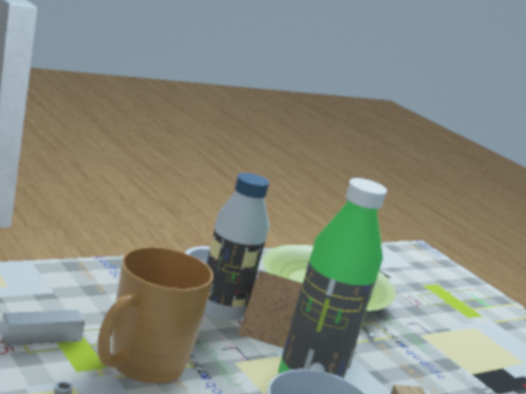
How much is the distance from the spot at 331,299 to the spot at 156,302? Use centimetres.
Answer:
14.1
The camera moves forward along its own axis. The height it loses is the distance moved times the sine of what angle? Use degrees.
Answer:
19
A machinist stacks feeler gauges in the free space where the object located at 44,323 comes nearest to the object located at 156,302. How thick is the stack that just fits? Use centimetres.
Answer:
2.6
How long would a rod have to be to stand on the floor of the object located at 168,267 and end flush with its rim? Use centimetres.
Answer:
8.3
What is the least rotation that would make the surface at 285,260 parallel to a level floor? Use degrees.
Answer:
26
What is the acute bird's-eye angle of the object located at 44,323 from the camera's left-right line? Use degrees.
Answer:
28
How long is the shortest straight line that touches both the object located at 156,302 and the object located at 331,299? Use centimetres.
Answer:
7.8
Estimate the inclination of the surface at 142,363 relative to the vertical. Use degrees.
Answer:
7
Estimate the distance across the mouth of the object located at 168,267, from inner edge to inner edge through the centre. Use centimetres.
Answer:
7.0
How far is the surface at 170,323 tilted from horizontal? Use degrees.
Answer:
88
